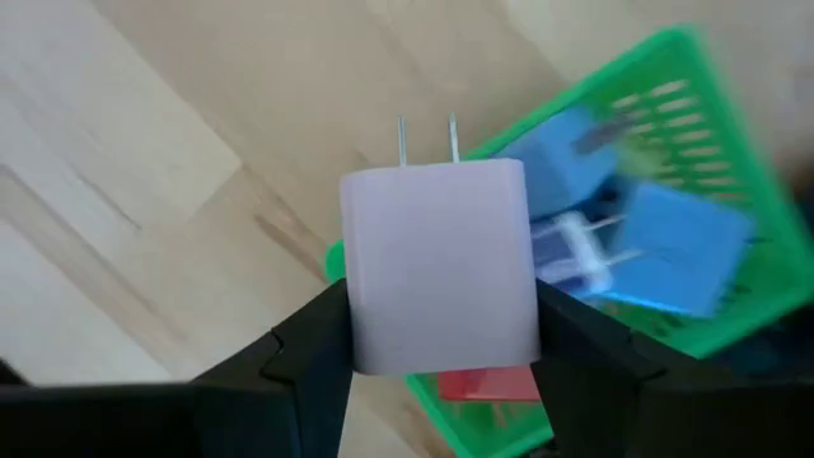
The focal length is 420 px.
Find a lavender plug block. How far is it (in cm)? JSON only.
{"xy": [438, 261], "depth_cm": 8.7}
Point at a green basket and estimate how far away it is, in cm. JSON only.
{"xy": [662, 115], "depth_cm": 16.1}
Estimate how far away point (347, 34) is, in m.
0.193
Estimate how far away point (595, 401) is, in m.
0.070
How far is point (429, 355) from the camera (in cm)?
8.5
